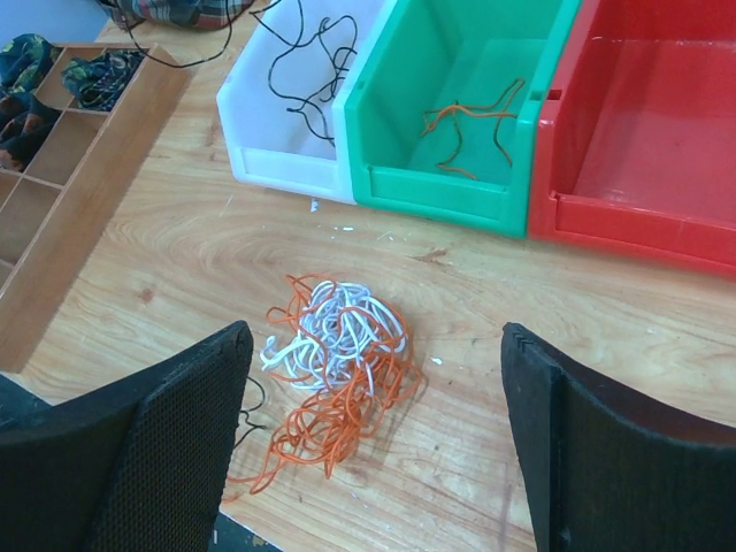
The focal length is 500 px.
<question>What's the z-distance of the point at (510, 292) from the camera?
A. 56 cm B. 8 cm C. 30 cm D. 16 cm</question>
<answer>C.</answer>
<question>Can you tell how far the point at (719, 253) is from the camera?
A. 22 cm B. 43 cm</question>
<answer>A.</answer>
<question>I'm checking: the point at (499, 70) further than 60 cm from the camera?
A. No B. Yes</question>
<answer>A.</answer>
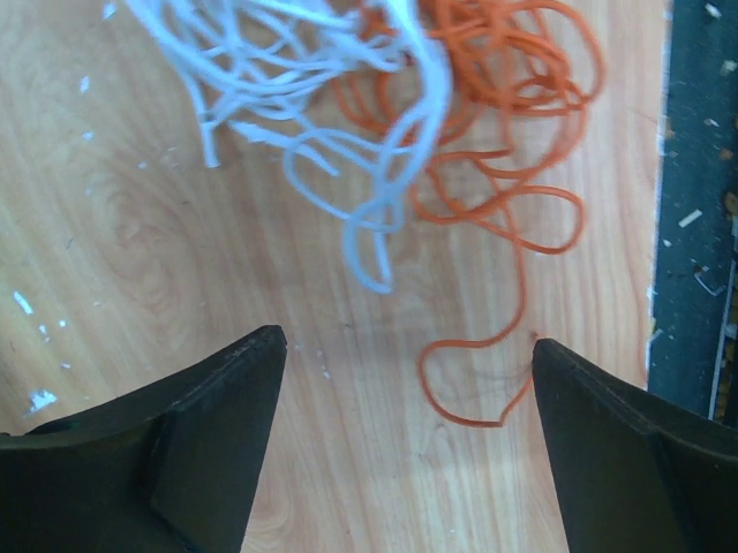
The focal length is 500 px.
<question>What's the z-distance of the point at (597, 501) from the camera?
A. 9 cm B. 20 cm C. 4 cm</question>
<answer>A.</answer>
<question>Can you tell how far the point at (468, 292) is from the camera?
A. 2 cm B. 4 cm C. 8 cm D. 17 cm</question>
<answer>D.</answer>
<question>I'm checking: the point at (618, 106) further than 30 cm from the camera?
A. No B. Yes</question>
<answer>A.</answer>
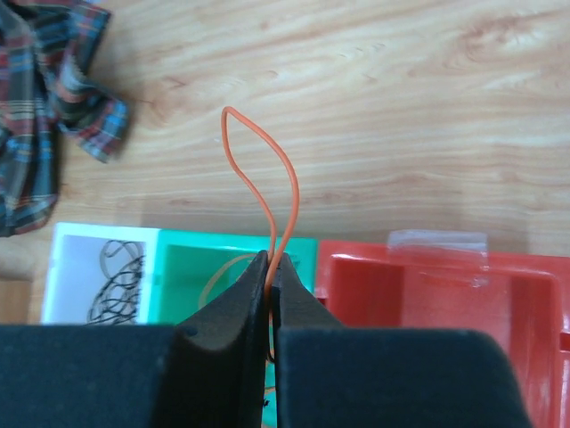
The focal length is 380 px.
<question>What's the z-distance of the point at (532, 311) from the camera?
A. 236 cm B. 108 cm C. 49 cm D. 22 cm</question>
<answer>D.</answer>
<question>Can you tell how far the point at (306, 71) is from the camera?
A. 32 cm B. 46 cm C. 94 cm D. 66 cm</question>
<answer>A.</answer>
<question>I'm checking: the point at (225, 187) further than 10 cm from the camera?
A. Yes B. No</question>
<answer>A.</answer>
